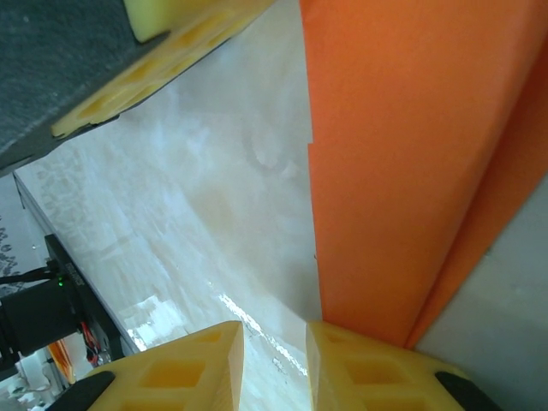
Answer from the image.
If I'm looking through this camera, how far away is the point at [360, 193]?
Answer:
I'd estimate 2.8 inches.
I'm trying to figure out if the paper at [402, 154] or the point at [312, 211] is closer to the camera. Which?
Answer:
That's the paper at [402, 154].
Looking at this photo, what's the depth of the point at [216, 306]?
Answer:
Approximately 5.3 inches.
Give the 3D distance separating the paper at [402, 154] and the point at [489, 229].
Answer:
Estimated: 0.8 inches.
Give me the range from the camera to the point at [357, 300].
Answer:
Depth: 3.1 inches.
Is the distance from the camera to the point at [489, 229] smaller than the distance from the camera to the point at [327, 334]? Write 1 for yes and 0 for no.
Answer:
1
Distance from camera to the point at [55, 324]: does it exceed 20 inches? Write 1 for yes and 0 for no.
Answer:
0
